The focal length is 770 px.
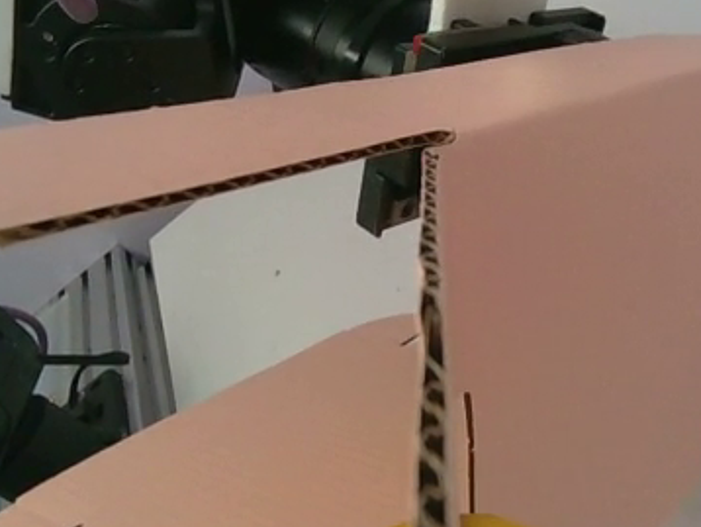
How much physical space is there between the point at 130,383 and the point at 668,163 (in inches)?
19.28

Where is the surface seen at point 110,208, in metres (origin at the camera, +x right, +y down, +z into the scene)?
(-0.027, -0.006, 0.090)

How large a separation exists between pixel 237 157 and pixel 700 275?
137 mm

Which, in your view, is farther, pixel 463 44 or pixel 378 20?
pixel 378 20

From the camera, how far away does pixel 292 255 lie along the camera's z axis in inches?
22.54

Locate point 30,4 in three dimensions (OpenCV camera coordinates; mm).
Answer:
(-101, -82, 253)

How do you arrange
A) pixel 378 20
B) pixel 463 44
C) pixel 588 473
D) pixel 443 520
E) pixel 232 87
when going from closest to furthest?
pixel 443 520 < pixel 588 473 < pixel 463 44 < pixel 378 20 < pixel 232 87

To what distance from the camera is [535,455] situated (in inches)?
6.06

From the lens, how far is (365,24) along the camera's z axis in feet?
0.79

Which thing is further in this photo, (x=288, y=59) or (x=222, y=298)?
(x=222, y=298)

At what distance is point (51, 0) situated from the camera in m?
0.25

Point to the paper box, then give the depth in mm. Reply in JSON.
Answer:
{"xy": [625, 304], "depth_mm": 167}

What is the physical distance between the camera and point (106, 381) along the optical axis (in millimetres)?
585

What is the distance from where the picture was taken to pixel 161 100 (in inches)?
10.29

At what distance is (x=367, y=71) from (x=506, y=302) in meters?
0.13

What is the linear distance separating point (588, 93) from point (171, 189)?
0.09 meters

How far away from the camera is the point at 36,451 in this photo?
0.48 m

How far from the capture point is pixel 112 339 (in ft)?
2.10
